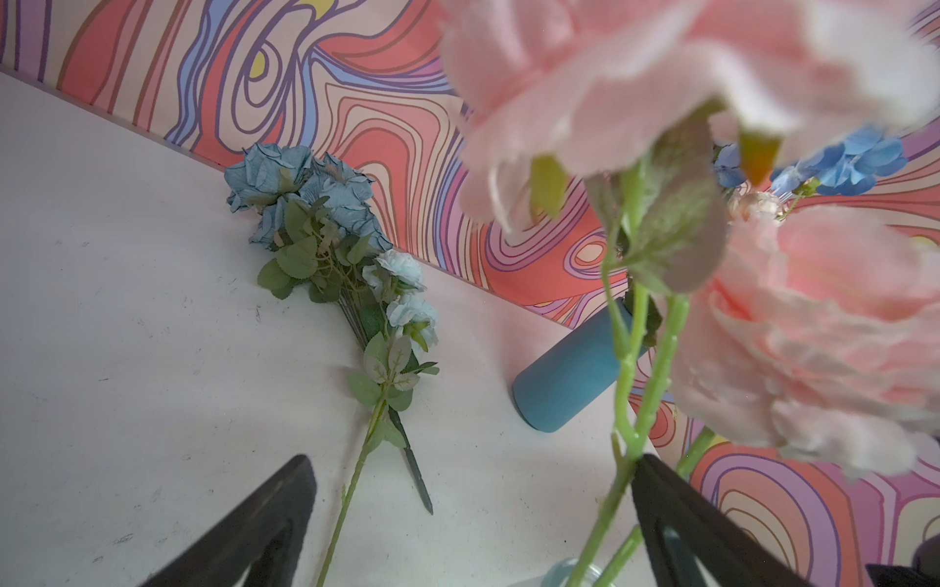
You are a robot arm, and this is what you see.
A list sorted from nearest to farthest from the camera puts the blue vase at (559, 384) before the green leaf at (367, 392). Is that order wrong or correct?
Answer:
wrong
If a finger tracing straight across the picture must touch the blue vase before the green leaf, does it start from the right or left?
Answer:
right
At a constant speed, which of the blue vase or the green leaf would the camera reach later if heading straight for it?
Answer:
the blue vase
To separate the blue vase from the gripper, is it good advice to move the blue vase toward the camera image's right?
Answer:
yes
